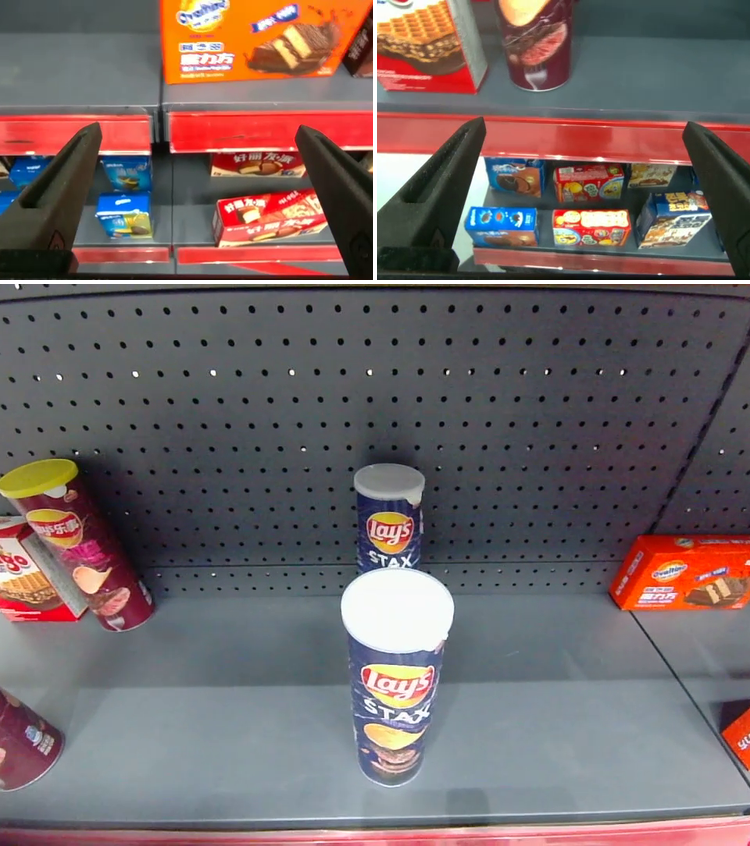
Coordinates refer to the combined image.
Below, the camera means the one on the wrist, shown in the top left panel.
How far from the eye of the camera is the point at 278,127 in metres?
0.24

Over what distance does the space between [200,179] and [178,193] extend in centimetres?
6.9

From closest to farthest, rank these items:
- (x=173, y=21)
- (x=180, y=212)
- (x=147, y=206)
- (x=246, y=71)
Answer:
(x=173, y=21) → (x=246, y=71) → (x=147, y=206) → (x=180, y=212)

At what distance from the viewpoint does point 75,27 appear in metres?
0.33

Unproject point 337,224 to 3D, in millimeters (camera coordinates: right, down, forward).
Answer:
(55, 31, 94)

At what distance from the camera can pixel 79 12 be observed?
358mm

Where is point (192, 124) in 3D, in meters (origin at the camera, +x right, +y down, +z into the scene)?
(0.005, -0.014, 0.238)

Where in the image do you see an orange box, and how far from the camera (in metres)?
(261, 35), 0.224 metres

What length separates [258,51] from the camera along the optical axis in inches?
9.28

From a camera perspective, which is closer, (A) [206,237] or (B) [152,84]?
(B) [152,84]

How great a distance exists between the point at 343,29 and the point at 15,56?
345 mm

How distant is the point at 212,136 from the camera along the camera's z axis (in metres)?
0.24

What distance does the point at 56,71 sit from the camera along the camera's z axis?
271 mm

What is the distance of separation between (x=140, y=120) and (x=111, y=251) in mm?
438

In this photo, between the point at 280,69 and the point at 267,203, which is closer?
the point at 280,69

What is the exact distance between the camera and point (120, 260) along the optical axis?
1.882ft

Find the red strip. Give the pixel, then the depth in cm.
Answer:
(285, 127), 24.1 cm

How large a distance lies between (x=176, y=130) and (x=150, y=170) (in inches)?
14.24

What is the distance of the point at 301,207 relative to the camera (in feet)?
1.64
